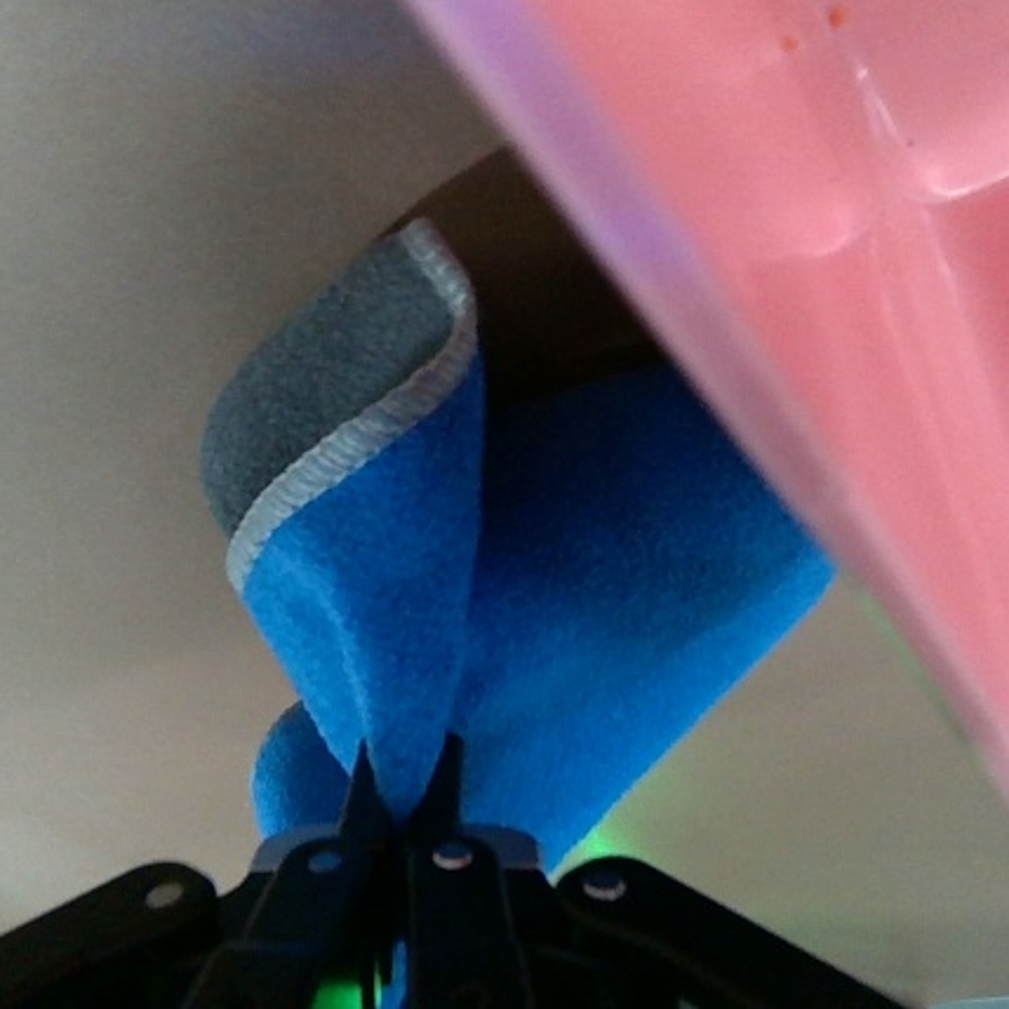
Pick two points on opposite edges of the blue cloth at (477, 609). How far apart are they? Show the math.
Physical span: about 10.1 cm
Opposite edges: (244, 376), (640, 772)
Span in the image = sqrt((640 - 244)^2 + (772 - 376)^2) = 560 px
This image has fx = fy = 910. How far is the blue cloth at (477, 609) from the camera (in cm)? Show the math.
Distance = focal length * physical span / span in the image = 910 * 10.1 / 560 = 16.4 cm
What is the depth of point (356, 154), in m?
0.151
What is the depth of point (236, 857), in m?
0.412
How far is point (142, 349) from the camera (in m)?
0.186
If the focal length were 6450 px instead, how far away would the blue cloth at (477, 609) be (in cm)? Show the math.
Distance = focal length * physical span / span in the image = 6450 * 10.1 / 560 = 116.3 cm
